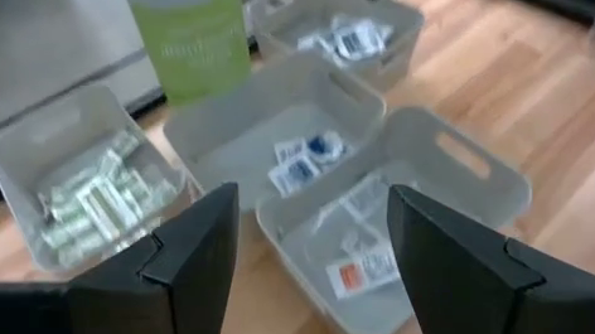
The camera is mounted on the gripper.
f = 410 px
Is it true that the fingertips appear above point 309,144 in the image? no
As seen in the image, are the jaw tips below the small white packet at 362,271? no
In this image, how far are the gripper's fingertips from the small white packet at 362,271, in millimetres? 280
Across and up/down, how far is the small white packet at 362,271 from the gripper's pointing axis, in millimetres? 68 right, 182 down
